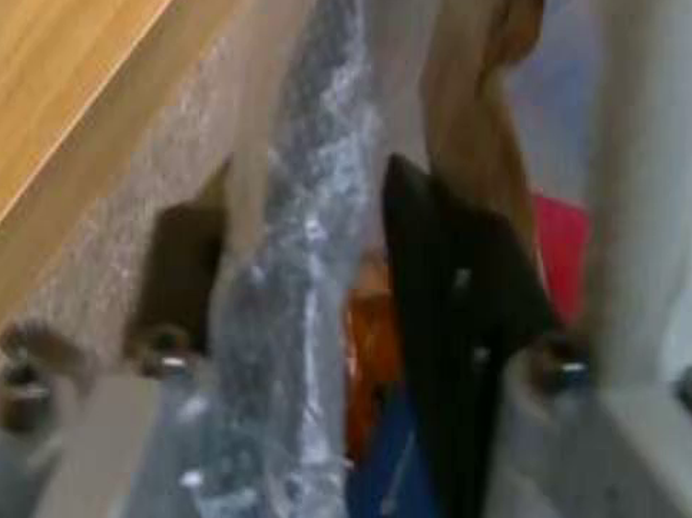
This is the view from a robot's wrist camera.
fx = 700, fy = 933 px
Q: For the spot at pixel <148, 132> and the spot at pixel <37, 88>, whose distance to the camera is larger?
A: The spot at pixel <148, 132>.
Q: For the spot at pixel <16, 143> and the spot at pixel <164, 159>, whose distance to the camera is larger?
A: The spot at pixel <164, 159>.
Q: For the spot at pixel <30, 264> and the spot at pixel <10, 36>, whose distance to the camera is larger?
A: The spot at pixel <30, 264>.
